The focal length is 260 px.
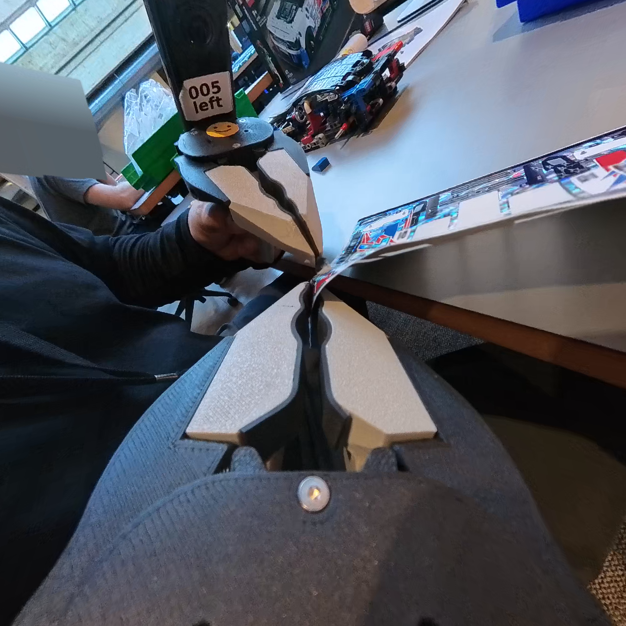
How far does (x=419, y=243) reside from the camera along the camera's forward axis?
0.125 m

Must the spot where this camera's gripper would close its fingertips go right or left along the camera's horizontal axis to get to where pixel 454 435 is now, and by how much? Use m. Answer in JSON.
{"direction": "right", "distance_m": 0.035}

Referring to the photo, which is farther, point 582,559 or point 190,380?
point 582,559

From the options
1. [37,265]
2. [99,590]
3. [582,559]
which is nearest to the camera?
[99,590]

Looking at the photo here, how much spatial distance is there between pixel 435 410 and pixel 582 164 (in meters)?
0.135

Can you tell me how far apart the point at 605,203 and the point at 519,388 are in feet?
0.404

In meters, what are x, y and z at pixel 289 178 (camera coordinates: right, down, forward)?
(-0.016, -0.091, 0.177)

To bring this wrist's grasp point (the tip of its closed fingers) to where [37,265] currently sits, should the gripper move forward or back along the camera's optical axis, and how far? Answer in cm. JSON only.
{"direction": "forward", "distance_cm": 8.2}

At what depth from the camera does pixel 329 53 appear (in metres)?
0.733

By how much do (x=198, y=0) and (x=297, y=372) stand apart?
21.5 centimetres

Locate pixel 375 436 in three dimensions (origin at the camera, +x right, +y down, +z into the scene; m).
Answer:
(0.015, 0.030, 0.065)

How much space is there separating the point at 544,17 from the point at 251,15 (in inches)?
35.89

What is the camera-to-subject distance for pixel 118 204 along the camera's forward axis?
1.223m

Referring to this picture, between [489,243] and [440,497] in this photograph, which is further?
[489,243]

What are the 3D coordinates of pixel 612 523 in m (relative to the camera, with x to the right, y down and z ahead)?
(0.182, 0.128, 0.159)

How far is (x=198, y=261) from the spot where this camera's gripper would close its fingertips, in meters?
0.215

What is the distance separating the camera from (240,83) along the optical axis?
2.986 meters

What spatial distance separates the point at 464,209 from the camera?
0.136 metres

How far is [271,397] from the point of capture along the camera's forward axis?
0.073m

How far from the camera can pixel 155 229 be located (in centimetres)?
109.2

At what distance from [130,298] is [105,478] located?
36.1 centimetres

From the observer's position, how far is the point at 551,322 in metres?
0.117

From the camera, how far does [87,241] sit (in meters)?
0.335

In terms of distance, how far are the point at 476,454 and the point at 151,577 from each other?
0.216ft

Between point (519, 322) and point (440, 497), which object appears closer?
point (440, 497)

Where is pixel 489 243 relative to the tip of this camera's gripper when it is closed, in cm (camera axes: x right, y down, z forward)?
(10.6, -2.8, 0.3)

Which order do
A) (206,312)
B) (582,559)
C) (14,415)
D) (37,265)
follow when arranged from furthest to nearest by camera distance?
(206,312) > (37,265) > (582,559) > (14,415)
